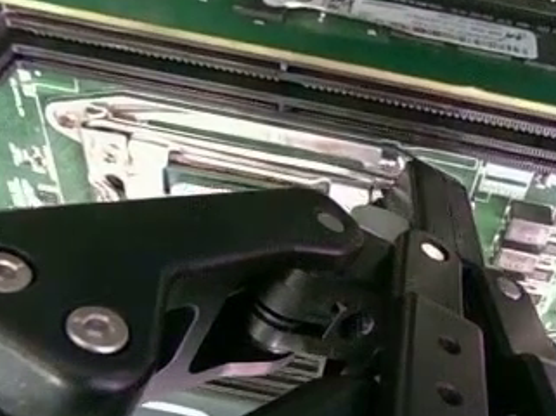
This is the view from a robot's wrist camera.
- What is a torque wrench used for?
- It is used to tighten bolts or nuts to a specific torque.
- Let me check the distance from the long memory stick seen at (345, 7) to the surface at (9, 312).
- 7.7 cm
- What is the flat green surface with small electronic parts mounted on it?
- a circuit board
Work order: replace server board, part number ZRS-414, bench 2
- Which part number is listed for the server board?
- ZRS-414
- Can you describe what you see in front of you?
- A black mechanical gripper with silver fasteners fills the lower part of the view. Behind it is green computer hardware with a shiny metal frame and long dark slots running across it. A part with a white printed label is near the top right.
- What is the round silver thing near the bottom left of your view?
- It is a metal screw or bolt head on the black gripper.
